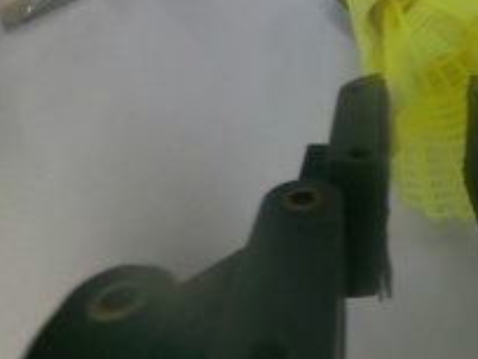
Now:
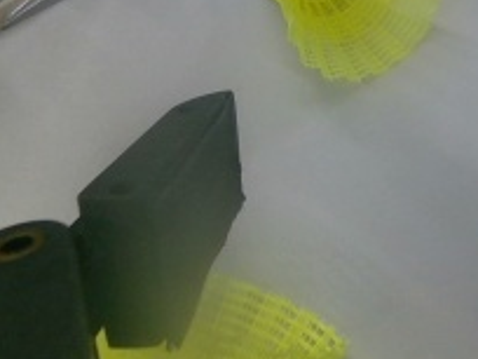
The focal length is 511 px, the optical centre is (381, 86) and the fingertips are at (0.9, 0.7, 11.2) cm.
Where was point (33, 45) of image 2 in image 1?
[53, 52]
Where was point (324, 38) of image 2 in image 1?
[431, 139]
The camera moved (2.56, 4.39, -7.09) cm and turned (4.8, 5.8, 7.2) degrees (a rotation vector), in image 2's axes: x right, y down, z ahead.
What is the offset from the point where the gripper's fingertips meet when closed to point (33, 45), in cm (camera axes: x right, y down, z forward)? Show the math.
Match in image 1: (53, 52)
Lens distortion: small
With the camera's turn undone = (53, 52) rotated by (-4.8, -5.8, -7.2) degrees = (-25, 142)
Parallax in y = 142 - 45 = 97 px
Pixels from centre = 142 - 86 = 56 px
Depth = (focal length * move down - pixels from centre * move ahead) / parallax = (511 * 4.39 - 56 * (-7.09)) / 97 = (2243.29 - (-397.04)) / 97 = 2640.33 / 97 = 27.2 cm
Right of the camera ≈ -18.7 cm
Down from the camera ≈ -2.2 cm
Offset = (right, down, depth) - fingertips = (-18.7, -2.2, 27.2) - (0.9, 0.7, 11.2) = (-19.6, -2.9, 16.0) cm
Would closing now pinch that exact spot? no
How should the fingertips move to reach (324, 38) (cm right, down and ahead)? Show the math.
Match in image 1: (431, 139)
Lens distortion: small
With the camera's turn undone = (431, 139) rotated by (-4.8, -5.8, -7.2) degrees = (388, 179)
Parallax in y = 179 - 38 = 141 px
Pixels from centre = 179 - 86 = 93 px
Depth = (focal length * move down - pixels from centre * move ahead) / parallax = (511 * 4.39 - 93 * (-7.09)) / 141 = (2243.29 - (-659.37)) / 141 = 2902.66 / 141 = 20.6 cm
Right of the camera = (x - centre x) * depth / focal length = (324 - 381) * 20.6 / 511 = -2.3 cm
Down from the camera = (y - centre y) * depth / focal length = (38 - 86) * 20.6 / 511 = -1.9 cm
Offset = (right, down, depth) - fingertips = (-2.3, -1.9, 20.6) - (0.9, 0.7, 11.2) = (-3.2, -2.6, 9.4) cm
Would closing now pinch that exact spot? no
